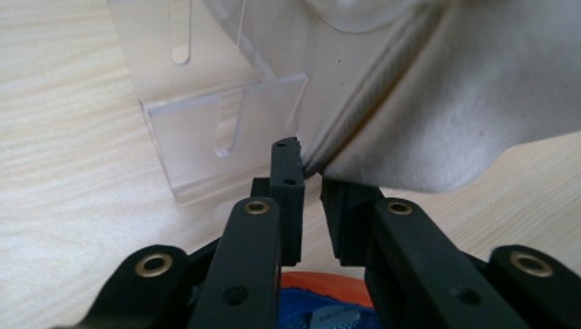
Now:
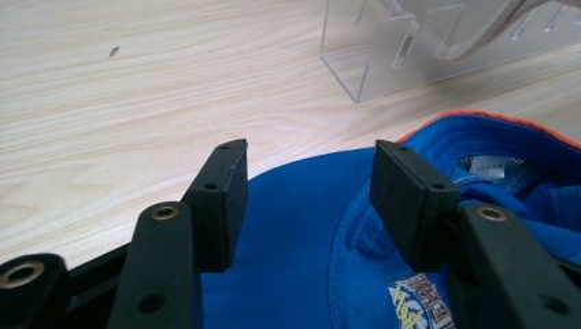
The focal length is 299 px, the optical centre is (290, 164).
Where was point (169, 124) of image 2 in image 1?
out of view
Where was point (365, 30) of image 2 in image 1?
[205, 73]
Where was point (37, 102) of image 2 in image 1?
out of view
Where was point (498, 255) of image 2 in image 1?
on the gripper
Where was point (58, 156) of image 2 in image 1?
out of view
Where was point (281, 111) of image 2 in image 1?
[43, 217]
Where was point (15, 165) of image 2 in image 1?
out of view
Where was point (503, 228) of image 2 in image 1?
on the gripper
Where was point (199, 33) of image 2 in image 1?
out of view
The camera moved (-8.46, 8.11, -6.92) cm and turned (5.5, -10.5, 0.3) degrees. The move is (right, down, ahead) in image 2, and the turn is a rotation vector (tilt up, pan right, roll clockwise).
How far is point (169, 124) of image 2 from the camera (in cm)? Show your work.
Same point in image 1: out of view, so can't triangulate
Depth by eye ≈ 21.7 cm
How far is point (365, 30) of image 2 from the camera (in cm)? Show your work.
Same point in image 1: (205, 73)
Lens distortion: small
Without the rotation = (205, 73) rotated by (-5.5, 10.5, -0.3) degrees = (263, 106)
Shift in x = 263 − 365 = -102 px
Pixels from centre = 263 − 290 = -27 px
Depth = (focal length × move right − pixels from centre × move ahead) / shift = (299 × (-8.46) − (-27) × (-6.92)) / (-102) = (-2529.54 − 186.84) / (-102) = -2716.38 / (-102) = 26.6 cm
